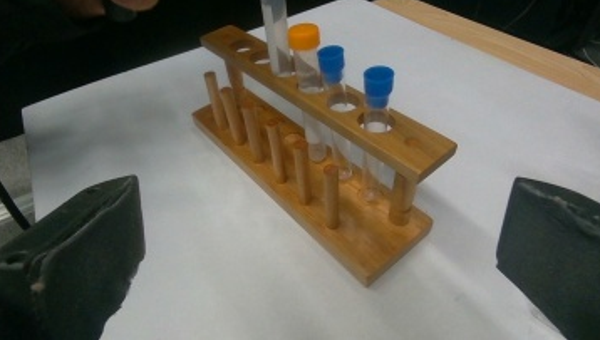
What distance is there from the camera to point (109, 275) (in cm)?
7.1

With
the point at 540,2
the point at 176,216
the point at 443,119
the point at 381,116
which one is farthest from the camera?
the point at 540,2

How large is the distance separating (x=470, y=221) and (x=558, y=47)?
60.83 inches

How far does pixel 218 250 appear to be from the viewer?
0.268m

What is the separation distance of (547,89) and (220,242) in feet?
1.174

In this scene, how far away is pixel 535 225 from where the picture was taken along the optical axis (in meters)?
0.077

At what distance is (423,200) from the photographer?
0.957 feet

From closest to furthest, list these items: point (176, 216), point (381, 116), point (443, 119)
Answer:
point (381, 116) → point (176, 216) → point (443, 119)

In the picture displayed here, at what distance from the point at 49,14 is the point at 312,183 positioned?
231mm

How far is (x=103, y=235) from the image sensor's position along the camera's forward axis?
68 millimetres

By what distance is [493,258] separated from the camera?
0.252 metres

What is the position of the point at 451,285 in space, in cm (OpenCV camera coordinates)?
(9.8, 7.5, 24.0)

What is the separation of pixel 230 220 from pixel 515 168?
0.239 m

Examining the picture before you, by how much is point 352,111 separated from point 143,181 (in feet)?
0.666

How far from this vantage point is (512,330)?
219 millimetres

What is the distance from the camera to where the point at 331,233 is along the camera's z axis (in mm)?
256

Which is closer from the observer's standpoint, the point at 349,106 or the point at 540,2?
the point at 349,106

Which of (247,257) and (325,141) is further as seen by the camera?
(325,141)

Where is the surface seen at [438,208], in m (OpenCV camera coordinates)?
(0.106, 0.030, 0.285)

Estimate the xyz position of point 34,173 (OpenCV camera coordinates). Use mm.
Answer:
(-260, 3, 341)

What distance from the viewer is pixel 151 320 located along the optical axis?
0.233m

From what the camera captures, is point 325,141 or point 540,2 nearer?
point 325,141
